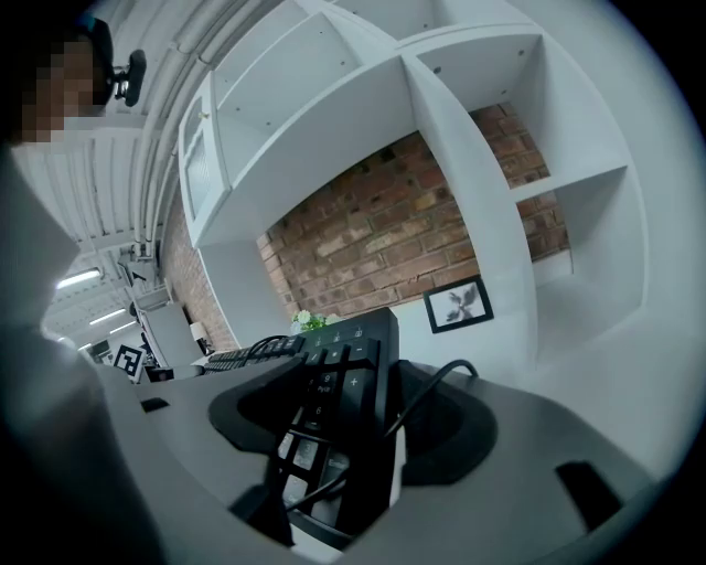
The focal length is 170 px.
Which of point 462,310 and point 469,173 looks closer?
point 469,173

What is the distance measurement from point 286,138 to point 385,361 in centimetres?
35.2

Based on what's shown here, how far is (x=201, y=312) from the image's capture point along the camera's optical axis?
1.32 m

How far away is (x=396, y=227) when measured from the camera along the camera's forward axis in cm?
47.0

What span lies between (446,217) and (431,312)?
0.26 metres

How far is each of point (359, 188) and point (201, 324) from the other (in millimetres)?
2068

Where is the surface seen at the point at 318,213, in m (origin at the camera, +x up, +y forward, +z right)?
(0.231, 0.555, -0.127)

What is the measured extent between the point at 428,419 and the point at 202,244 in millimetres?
649

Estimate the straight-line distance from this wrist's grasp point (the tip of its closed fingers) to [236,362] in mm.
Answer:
106

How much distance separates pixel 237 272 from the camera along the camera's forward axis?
521 millimetres

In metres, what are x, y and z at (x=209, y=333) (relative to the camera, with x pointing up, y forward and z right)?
(-0.569, 1.386, -1.531)

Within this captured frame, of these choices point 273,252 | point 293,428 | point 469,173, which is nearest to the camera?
point 293,428

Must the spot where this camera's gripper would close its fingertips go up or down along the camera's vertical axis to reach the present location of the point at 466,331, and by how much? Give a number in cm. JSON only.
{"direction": "down", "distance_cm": 6.5}

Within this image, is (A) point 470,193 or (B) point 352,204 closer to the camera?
(A) point 470,193

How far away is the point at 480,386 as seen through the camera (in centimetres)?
4.7

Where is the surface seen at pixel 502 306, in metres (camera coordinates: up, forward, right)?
(-0.050, 0.255, 0.280)

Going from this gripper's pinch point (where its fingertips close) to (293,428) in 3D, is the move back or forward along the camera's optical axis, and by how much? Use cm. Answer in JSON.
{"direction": "back", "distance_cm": 3.7}

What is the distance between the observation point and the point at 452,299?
36.9cm

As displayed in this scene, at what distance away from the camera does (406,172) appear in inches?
16.37

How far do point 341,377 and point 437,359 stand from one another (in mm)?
295

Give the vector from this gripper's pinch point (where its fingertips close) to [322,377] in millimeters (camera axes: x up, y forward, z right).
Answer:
(-4, -19, -12)

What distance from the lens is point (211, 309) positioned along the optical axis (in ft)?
3.83

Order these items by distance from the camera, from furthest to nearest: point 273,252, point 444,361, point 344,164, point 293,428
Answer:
point 273,252 → point 344,164 → point 444,361 → point 293,428

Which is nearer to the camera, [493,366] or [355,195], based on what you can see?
[493,366]

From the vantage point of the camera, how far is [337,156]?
343 mm

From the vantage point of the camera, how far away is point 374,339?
0.10 metres

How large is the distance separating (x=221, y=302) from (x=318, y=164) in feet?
1.60
